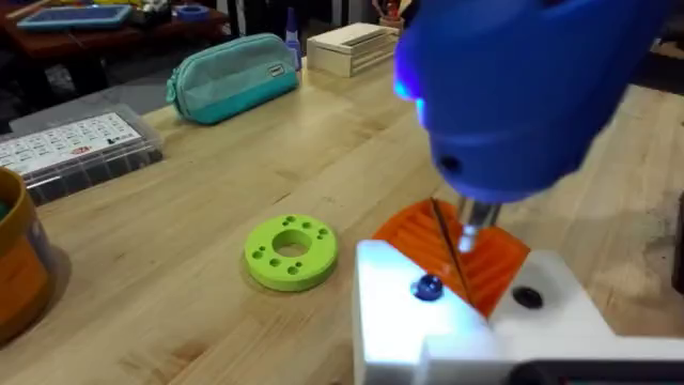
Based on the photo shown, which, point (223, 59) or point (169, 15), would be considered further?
point (169, 15)

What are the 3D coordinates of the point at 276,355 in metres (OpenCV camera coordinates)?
(-0.049, 0.125, 0.307)

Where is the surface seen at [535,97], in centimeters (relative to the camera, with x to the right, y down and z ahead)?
(4.6, -2.3, 9.1)

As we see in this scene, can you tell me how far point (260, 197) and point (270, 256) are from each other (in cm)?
12.1

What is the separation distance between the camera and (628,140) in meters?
0.609

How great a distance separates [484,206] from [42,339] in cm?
35.6

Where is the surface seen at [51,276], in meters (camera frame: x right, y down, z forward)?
(-0.244, 0.068, 0.331)

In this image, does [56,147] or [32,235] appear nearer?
[32,235]

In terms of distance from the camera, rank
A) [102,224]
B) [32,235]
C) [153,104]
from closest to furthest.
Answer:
[32,235] < [102,224] < [153,104]

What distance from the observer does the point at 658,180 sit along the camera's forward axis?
1.718ft

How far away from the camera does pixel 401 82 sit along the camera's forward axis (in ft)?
0.358

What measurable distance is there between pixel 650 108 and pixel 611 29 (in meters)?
0.817

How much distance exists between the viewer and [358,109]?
0.667m

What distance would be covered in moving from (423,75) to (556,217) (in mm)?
424

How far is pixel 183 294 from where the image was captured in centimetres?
35.1

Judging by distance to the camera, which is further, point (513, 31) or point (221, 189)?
point (221, 189)

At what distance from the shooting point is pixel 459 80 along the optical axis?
0.096 m

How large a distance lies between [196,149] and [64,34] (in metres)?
1.110

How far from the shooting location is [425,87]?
0.105m

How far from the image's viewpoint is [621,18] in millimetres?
81

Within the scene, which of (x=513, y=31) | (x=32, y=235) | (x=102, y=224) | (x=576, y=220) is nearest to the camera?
(x=513, y=31)

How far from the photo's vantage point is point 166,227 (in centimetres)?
41.9

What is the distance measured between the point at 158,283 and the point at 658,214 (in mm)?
562
